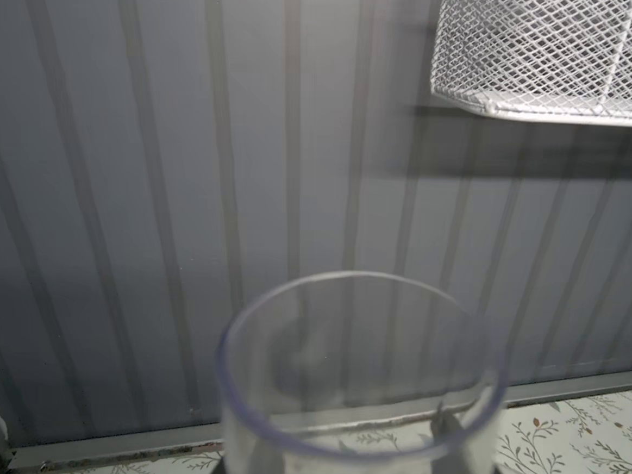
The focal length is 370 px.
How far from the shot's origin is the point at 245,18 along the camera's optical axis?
0.893 ft

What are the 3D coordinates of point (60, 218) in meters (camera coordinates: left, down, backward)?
(0.213, -0.015, -0.331)

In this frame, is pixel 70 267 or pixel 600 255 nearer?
pixel 70 267

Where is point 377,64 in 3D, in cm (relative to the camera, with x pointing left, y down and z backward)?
(-5.2, -13.3, -29.3)

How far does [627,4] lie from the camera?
0.17m

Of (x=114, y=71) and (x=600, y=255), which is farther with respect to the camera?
(x=600, y=255)

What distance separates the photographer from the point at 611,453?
390mm

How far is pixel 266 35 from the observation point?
278 millimetres

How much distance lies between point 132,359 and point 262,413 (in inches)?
15.02

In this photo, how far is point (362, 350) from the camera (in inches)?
3.56

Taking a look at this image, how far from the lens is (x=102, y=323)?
0.38 meters

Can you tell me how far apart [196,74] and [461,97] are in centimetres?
19.7

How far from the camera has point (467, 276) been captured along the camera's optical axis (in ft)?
1.32

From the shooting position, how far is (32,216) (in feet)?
1.08

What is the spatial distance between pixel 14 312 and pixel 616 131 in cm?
60.3

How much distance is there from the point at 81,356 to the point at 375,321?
40.9cm

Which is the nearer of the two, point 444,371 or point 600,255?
point 444,371
